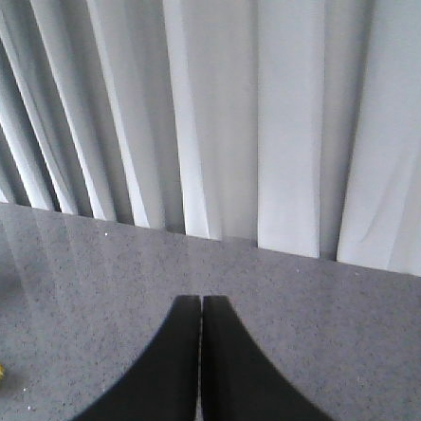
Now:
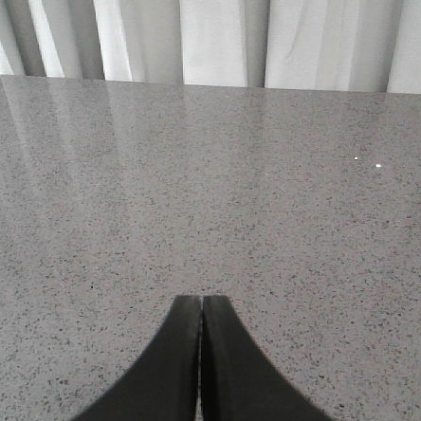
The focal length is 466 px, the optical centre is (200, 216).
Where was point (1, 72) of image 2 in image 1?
[96, 217]
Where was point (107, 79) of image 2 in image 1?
[187, 234]
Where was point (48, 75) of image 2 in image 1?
[136, 224]
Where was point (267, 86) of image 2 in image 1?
[339, 261]
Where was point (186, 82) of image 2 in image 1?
[260, 246]
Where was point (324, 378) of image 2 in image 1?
out of view
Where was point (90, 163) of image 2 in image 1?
hidden
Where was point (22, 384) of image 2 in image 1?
out of view
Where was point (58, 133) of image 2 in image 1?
[139, 308]
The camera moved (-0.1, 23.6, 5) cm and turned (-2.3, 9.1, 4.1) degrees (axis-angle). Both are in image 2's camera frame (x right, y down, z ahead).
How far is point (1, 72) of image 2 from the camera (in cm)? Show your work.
Same point in image 1: (96, 217)
Lens distortion: small
Corrected for the turn = (96, 217) rotated by (2.3, -9.1, -4.1) degrees = (14, 208)
Shift in y = 208 − 72 = 136 px
Pixels from centre = 208 − 216 = -8 px
Depth = (focal length × move down − pixels from centre × move ahead) / shift = (466 × 23.6 − (-8) × 5) / 136 = (10997.6 − (-40)) / 136 = 11037.6 / 136 = 81.2 cm
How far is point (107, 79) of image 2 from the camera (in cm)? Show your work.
Same point in image 1: (187, 234)
Lens distortion: small
Corrected for the turn = (187, 234) rotated by (2.3, -9.1, -4.1) degrees = (113, 219)
Shift in y = 219 − 79 = 140 px
Pixels from centre = 219 − 216 = 3 px
Depth = (focal length × move down − pixels from centre × move ahead) / shift = (466 × 23.6 − 3 × 5) / 140 = (10997.6 − 15) / 140 = 10982.6 / 140 = 78.4 cm
